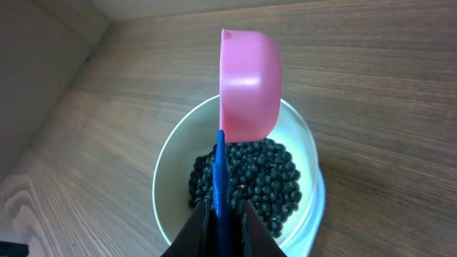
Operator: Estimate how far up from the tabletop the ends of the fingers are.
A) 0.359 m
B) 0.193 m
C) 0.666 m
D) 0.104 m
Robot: B
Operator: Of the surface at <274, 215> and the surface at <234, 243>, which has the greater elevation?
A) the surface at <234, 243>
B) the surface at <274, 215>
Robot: A
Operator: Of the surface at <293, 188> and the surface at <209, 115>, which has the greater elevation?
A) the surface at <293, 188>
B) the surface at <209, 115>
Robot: B
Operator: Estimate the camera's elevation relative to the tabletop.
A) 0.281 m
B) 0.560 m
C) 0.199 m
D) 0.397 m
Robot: A
